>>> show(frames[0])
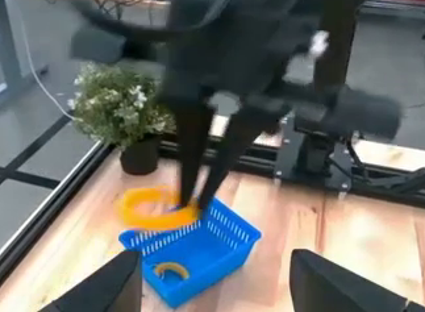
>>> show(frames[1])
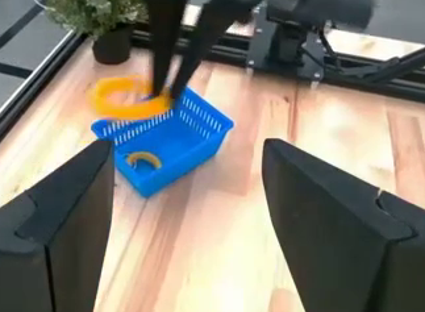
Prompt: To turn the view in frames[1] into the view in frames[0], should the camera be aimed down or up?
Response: up

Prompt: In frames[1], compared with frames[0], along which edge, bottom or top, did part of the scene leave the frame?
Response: top

